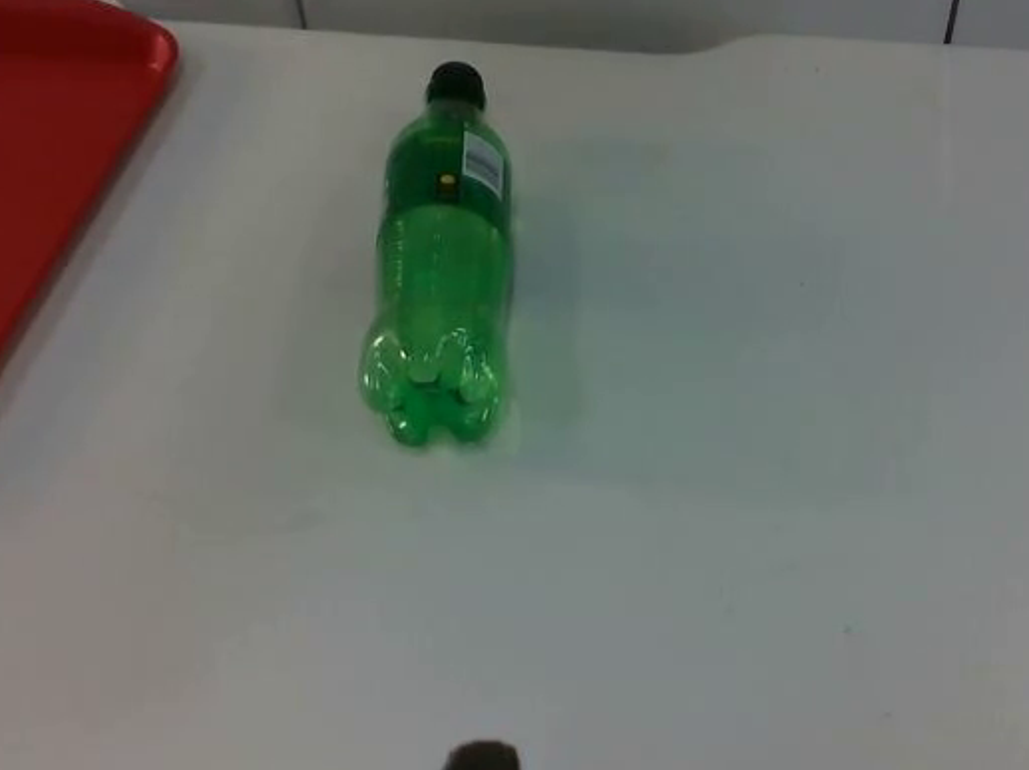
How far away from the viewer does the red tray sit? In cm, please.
71.3 centimetres.
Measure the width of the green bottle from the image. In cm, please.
5.9 centimetres.
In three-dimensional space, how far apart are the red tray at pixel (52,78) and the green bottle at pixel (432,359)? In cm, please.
38.1 centimetres.
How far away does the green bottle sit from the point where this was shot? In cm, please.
49.0 centimetres.
